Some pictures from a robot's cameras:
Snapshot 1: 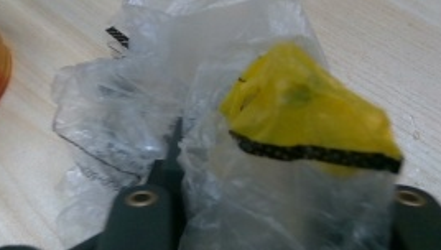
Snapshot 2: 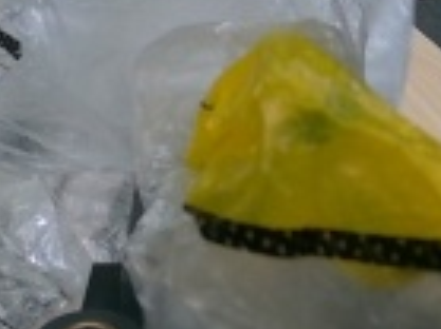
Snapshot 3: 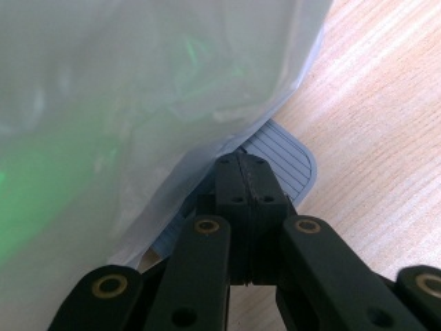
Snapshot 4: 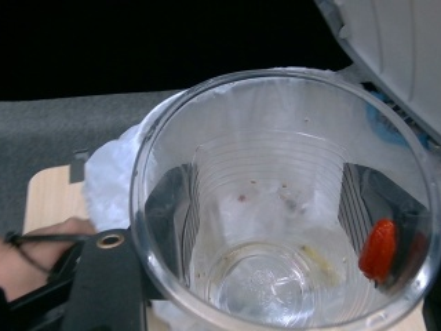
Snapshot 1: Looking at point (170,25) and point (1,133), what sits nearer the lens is point (170,25).
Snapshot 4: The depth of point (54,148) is 126 cm.
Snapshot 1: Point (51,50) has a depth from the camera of 13 cm.
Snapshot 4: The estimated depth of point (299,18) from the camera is 102 cm.
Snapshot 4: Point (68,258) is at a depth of 27 cm.
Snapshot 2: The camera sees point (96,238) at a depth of 12 cm.
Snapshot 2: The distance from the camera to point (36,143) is 14 cm.
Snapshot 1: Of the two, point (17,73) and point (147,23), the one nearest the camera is point (147,23).
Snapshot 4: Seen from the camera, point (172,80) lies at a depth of 122 cm.
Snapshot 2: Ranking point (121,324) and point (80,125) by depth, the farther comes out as point (80,125).
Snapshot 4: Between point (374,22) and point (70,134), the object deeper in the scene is point (70,134).
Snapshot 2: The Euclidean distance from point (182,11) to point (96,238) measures 5 cm.
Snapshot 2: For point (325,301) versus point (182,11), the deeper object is point (182,11).
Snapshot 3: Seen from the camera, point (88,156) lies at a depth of 14 cm.
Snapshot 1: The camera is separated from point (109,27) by 13 cm.
